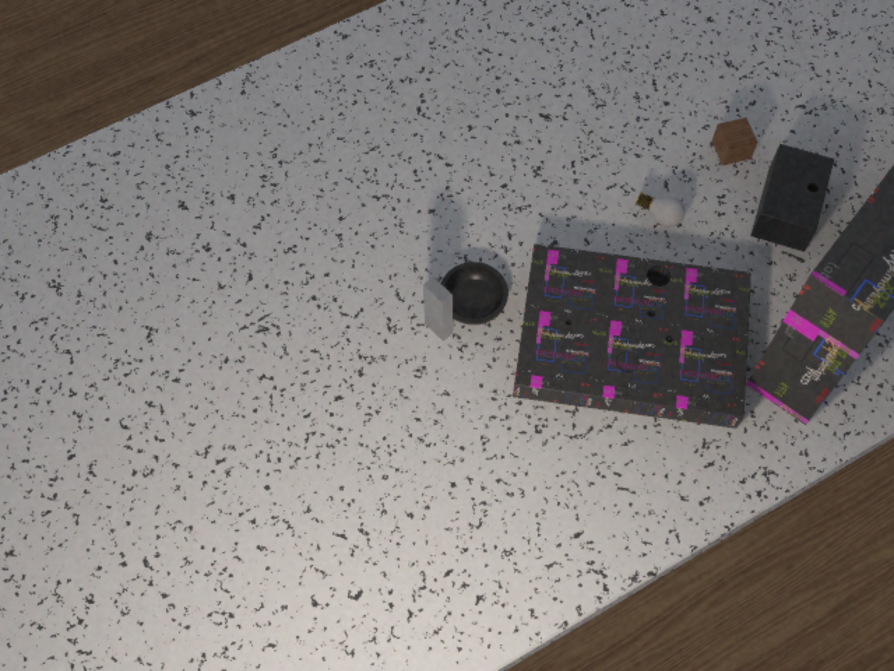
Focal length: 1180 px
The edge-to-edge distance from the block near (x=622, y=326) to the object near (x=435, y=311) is 0.059 m.
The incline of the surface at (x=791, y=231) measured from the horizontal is 89 degrees.
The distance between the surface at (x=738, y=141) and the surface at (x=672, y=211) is 0.097 m.
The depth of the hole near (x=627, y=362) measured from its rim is 0.003 m.
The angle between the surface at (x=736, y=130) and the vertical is 90 degrees.
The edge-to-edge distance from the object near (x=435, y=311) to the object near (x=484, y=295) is 0.006 m.
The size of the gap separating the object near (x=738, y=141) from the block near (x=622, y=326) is 0.124 m.
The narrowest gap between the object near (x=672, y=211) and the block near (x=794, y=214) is 0.062 m.
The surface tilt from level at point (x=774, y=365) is 90 degrees.
